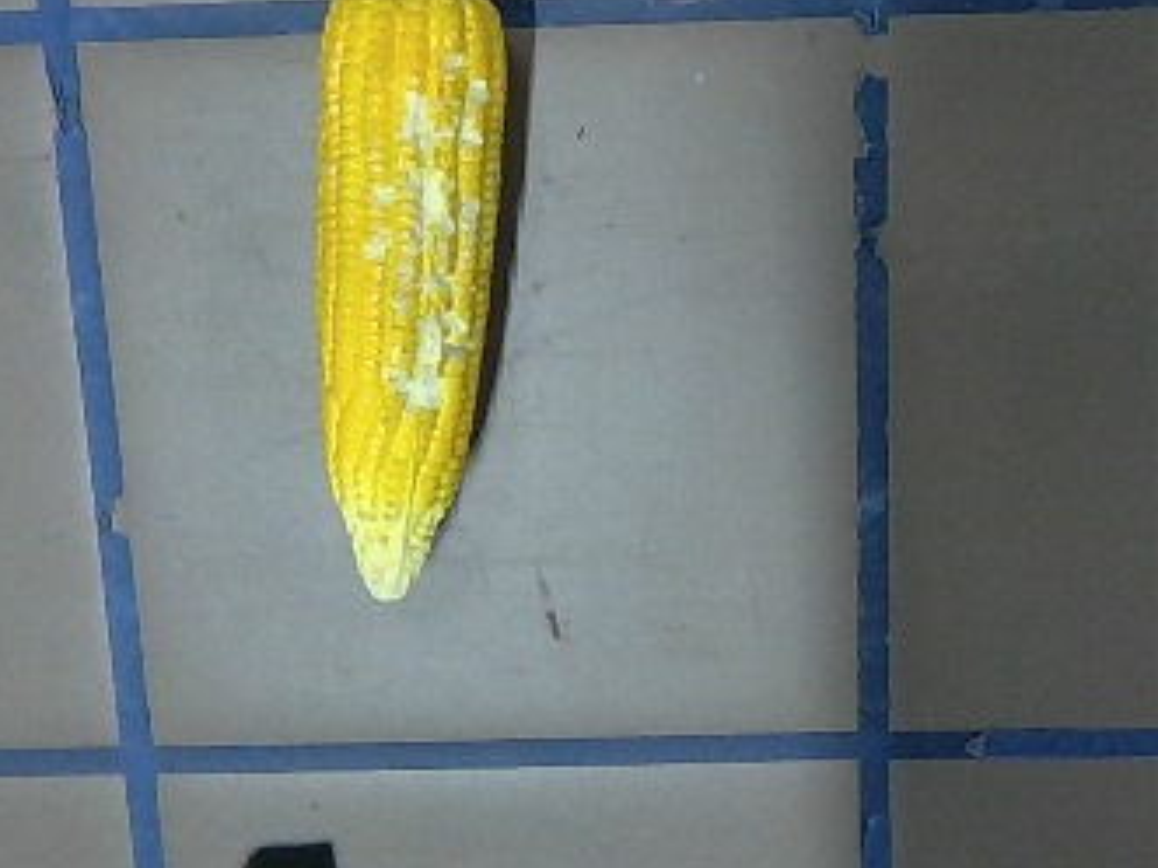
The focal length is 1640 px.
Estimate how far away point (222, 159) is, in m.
0.480
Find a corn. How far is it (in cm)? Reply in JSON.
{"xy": [411, 50], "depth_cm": 43.0}
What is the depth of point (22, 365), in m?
0.495
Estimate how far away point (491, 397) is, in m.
0.495
